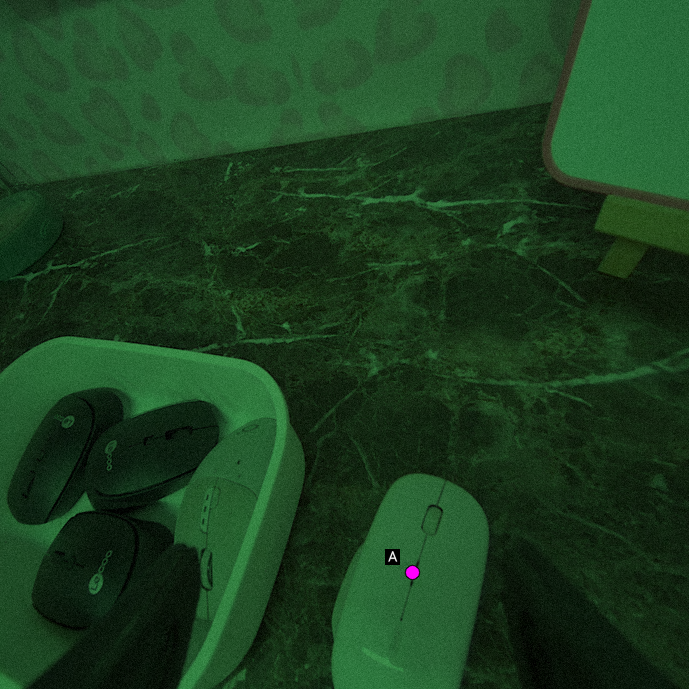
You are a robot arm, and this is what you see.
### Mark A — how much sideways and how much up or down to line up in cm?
right 3.1, down 8.2

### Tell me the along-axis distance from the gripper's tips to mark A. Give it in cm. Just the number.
5.5

